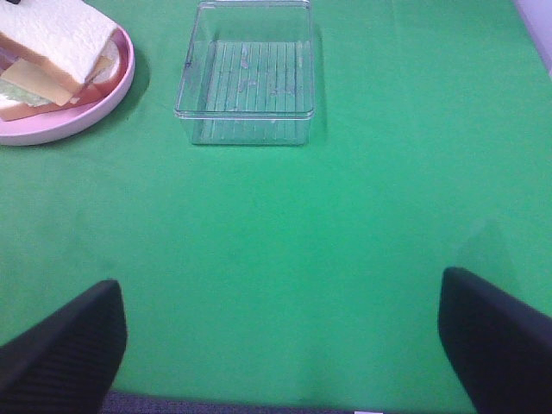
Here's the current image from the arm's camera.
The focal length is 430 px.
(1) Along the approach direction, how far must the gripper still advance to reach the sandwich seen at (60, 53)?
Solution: The sandwich seen at (60, 53) is 362 mm ahead.
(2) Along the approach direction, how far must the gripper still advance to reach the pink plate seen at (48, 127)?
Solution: The pink plate seen at (48, 127) is 321 mm ahead.
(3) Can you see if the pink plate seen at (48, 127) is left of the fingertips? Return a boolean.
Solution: True
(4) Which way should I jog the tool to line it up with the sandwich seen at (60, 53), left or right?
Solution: It's left for the sandwich seen at (60, 53).
